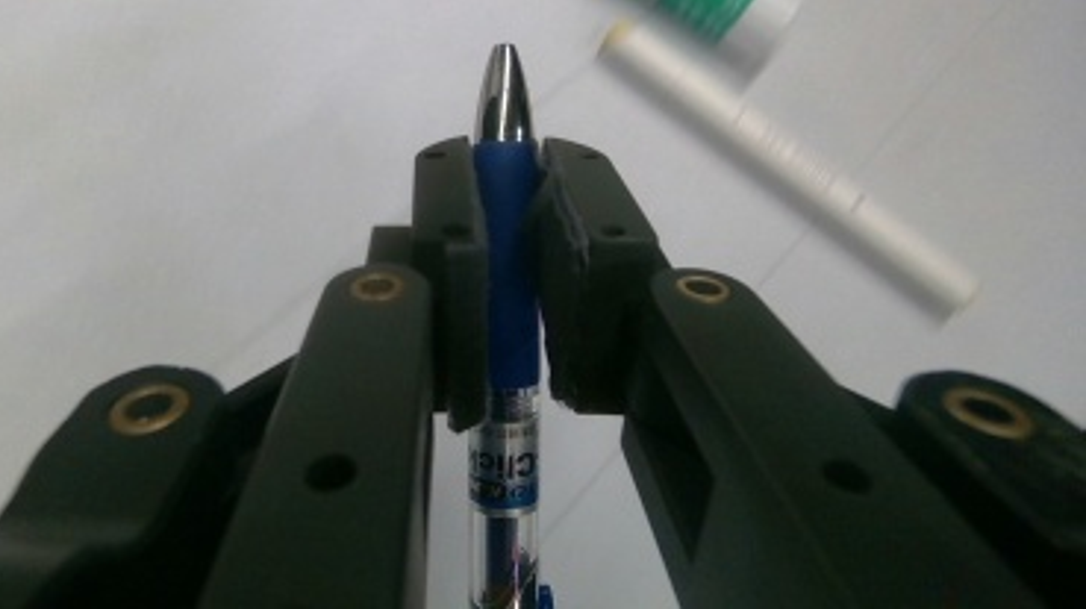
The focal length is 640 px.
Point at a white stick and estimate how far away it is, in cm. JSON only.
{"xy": [643, 54], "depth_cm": 21.3}
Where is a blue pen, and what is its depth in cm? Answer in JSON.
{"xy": [501, 436], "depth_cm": 11.1}
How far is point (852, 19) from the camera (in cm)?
24.6
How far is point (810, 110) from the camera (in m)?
0.23
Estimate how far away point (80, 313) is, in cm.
16.9
